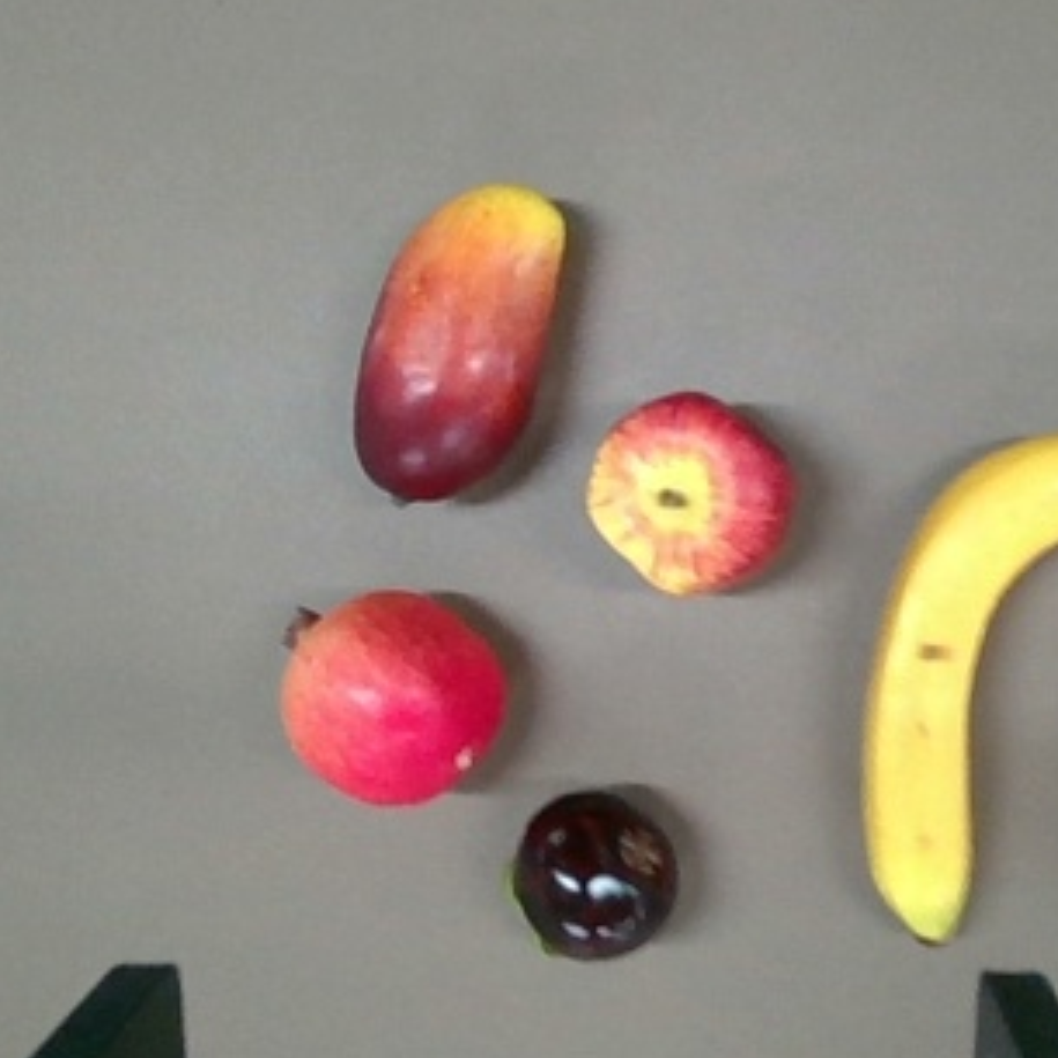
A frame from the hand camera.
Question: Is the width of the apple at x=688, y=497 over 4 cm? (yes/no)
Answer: Yes.

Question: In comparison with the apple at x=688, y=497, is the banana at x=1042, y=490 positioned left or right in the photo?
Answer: right

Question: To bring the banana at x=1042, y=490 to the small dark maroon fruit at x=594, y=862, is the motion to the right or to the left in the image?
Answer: left

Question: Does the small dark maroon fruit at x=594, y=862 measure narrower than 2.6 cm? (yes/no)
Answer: No.

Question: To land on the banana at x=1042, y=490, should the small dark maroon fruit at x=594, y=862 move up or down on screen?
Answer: up

